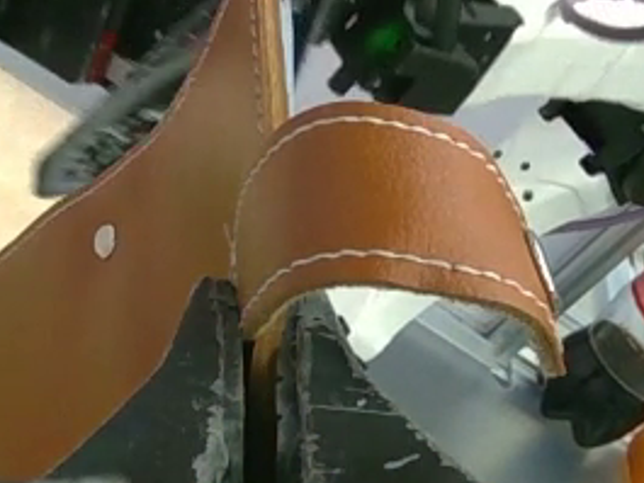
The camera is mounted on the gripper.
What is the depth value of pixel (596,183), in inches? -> Pixel (596,183) sits 25.2 inches from the camera.
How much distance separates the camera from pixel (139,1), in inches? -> Relative to the camera, pixel (139,1) sits at a depth of 14.0 inches.
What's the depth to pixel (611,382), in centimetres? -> Seen from the camera, pixel (611,382) lies at a depth of 100.5 centimetres.
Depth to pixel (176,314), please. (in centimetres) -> The range from the camera to pixel (176,314) is 16.5 centimetres.
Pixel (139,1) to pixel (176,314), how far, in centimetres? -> Straight-line distance, pixel (139,1) to pixel (176,314): 21.7 centimetres.
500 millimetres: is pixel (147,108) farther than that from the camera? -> Nope
